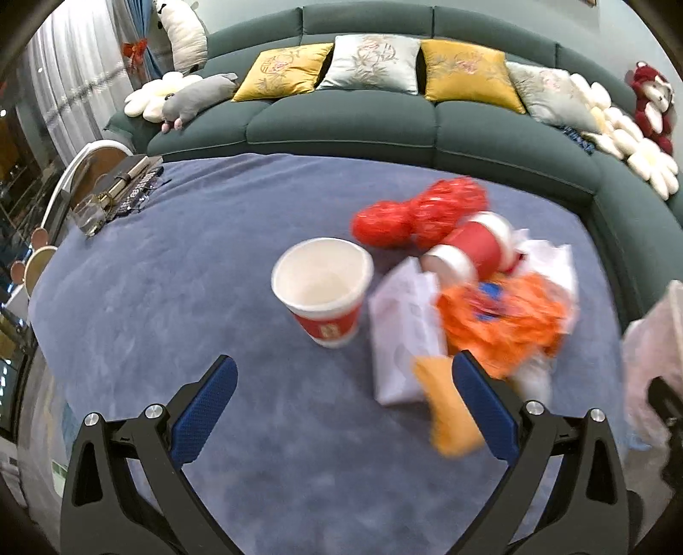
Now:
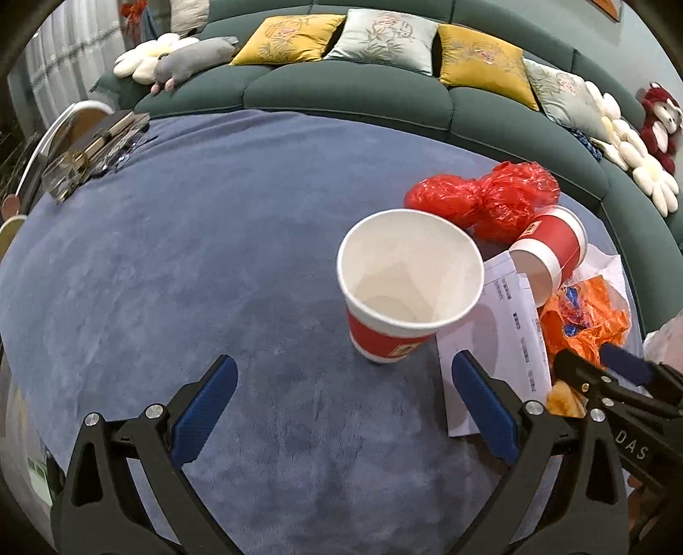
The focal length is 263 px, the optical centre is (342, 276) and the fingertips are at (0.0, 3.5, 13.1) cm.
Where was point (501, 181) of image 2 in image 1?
[426, 200]
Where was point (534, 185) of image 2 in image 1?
[458, 199]
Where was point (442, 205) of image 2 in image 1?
[372, 227]
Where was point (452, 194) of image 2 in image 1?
[381, 217]
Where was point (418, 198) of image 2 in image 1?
[354, 224]
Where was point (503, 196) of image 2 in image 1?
[426, 212]
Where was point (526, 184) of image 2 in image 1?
[448, 199]
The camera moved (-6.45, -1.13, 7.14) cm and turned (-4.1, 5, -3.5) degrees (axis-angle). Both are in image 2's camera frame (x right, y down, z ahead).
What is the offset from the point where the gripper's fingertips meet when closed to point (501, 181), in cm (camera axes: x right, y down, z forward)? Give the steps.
Same point in image 1: (426, 200)
Lens distortion: too large to triangulate
Depth ≈ 18.3 cm
Right of the camera ≈ 13.5 cm
Down from the camera ≈ -8.1 cm
Offset = (right, down, depth) − fingertips = (13.5, -8.1, 18.3) − (0.0, 3.5, 13.1) = (13.5, -11.6, 5.2) cm
If I closed now, would that point be between the fingertips? no
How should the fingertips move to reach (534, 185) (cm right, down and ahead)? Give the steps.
Same point in image 1: (458, 199)
Lens distortion: too large to triangulate
Depth ≈ 17.4 cm
Right of the camera ≈ 16.8 cm
Down from the camera ≈ -7.9 cm
Offset = (right, down, depth) − fingertips = (16.8, -7.9, 17.4) − (0.0, 3.5, 13.1) = (16.8, -11.4, 4.3) cm
If I closed now, would that point be between the fingertips? no
